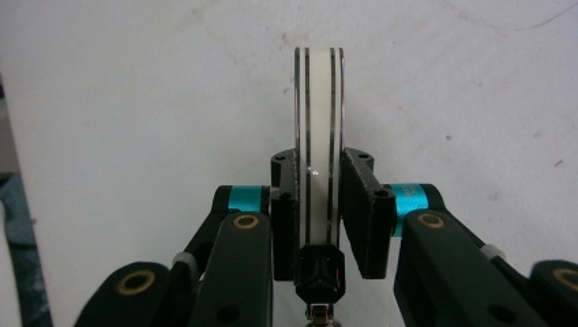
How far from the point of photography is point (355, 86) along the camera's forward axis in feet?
0.524

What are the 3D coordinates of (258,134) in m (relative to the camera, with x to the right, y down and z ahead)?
(-0.016, -0.016, 0.157)

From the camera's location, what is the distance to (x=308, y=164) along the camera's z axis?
96 mm

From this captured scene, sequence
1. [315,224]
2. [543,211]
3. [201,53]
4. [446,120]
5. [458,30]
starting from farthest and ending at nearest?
[201,53] → [458,30] → [446,120] → [543,211] → [315,224]

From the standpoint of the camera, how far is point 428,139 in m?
0.141

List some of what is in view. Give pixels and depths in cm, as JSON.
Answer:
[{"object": "white disc", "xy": [319, 157], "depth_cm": 9.6}]

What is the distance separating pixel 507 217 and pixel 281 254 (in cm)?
10.2

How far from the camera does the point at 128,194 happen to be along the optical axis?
15.6 centimetres

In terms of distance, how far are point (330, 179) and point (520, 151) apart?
98mm

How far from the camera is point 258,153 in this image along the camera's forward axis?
0.153 meters

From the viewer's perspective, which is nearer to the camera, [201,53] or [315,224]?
[315,224]

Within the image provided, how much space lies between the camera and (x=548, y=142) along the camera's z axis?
132 mm

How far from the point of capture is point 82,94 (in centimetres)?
19.1

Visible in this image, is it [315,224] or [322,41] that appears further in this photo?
[322,41]

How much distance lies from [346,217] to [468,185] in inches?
2.75

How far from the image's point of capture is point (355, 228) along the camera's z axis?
8.8cm

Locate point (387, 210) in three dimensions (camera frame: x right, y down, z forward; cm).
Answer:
(2.6, 1.2, 7.7)

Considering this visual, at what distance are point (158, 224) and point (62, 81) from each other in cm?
13.5
